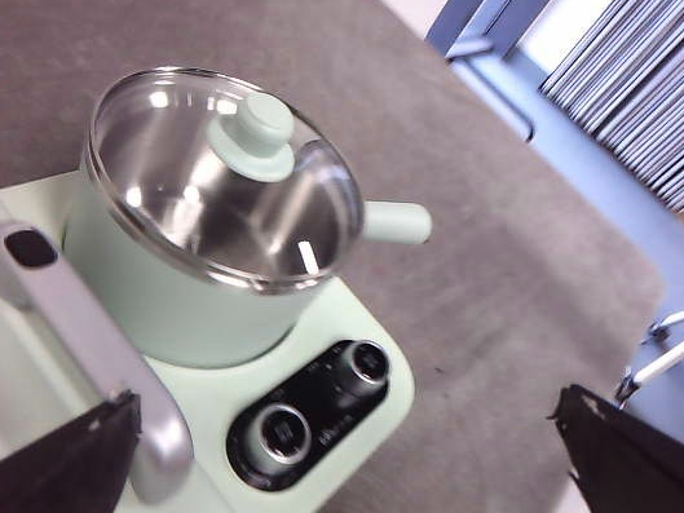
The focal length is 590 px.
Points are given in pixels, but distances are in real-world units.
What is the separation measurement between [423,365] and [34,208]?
323 millimetres

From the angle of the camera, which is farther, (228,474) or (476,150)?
(476,150)

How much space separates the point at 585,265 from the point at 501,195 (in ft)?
0.457

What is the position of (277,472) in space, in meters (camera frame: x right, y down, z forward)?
(-0.035, 0.117, 0.319)

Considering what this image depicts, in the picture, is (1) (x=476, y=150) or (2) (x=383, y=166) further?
(1) (x=476, y=150)

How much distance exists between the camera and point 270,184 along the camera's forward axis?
0.330 meters

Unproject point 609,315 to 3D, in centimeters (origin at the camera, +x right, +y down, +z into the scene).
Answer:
(32.2, 7.2, 70.3)

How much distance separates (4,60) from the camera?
19.43 inches

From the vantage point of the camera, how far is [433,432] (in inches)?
18.45

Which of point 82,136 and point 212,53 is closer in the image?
point 82,136

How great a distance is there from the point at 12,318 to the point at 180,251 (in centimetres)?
8.4

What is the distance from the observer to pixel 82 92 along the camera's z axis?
51.3 cm

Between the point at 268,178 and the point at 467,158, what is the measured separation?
52.0 centimetres

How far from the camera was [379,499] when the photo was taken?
16.10 inches

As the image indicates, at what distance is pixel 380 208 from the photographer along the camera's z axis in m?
0.420

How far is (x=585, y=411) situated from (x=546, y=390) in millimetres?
494

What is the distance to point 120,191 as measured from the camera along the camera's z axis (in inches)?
11.47

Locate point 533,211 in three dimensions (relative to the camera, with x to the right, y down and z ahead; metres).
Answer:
(0.254, -0.060, 0.776)

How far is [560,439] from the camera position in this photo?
0.532 meters

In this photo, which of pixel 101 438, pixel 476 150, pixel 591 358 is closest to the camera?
pixel 101 438

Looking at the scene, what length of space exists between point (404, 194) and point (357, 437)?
351 mm

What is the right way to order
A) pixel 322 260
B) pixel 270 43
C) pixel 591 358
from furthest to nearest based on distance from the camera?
pixel 270 43, pixel 591 358, pixel 322 260

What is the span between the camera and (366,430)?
0.368 metres
